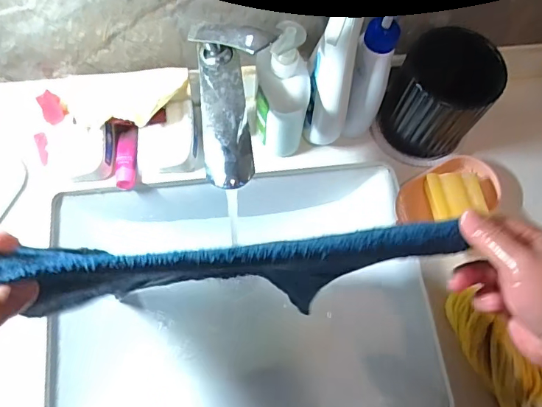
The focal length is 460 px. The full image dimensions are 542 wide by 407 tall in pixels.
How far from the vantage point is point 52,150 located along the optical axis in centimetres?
57.3

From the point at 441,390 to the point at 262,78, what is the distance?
41.8 centimetres

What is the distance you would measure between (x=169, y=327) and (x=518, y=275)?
480 mm

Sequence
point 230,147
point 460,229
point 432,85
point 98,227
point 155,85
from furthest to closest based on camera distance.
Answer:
point 98,227 > point 155,85 > point 432,85 > point 230,147 > point 460,229

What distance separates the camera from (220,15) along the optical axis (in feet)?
1.728

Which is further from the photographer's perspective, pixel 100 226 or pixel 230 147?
pixel 100 226

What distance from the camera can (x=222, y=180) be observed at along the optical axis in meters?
0.441

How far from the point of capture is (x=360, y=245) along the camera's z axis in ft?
1.113

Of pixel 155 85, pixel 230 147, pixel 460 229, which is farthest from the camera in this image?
pixel 155 85

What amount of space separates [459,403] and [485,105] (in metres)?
0.341

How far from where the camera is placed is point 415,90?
0.525 meters

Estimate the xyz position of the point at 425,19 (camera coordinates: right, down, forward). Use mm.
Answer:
(192, -229, 573)

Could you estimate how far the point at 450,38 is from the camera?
51.0cm

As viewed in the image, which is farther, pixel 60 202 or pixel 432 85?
pixel 60 202

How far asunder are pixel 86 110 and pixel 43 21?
0.363ft

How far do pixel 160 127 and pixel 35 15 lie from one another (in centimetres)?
17.9

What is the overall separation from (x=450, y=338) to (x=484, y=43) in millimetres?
339

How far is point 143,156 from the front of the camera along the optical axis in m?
0.589

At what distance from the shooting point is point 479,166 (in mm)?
618

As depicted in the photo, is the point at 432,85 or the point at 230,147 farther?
the point at 432,85

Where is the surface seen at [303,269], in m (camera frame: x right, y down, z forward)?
(0.043, 0.087, 0.607)

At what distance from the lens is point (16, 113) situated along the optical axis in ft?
1.945

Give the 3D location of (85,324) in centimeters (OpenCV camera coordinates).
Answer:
(-23.9, 15.5, 59.1)
